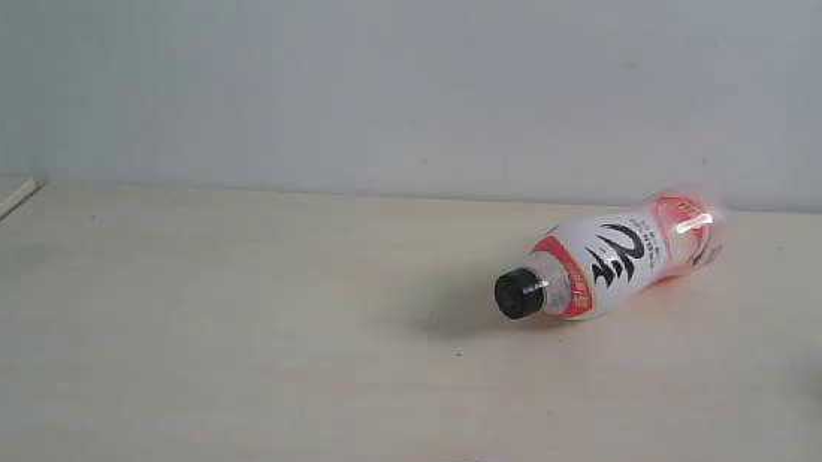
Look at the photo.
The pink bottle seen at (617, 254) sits 47 centimetres from the camera.
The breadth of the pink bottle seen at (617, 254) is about 6 centimetres.
